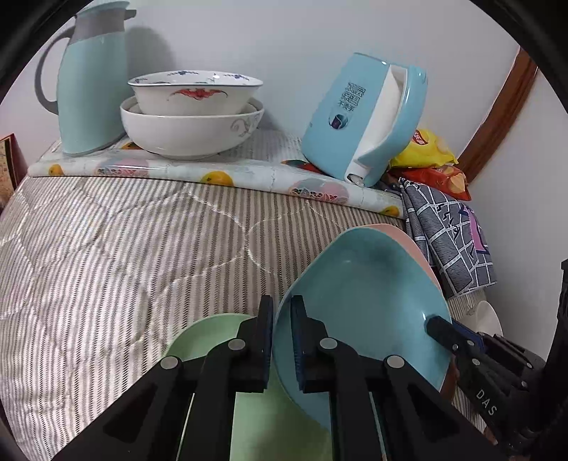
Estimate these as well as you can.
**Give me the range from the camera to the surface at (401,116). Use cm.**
17.9 centimeters.

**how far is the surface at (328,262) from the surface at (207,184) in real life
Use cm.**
16.7 centimeters.

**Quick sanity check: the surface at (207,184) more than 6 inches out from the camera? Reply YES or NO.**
YES.

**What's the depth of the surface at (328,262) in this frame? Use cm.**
15.7 centimeters.

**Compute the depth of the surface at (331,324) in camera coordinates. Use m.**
0.147 meters.

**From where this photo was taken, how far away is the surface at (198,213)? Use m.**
0.214 meters.

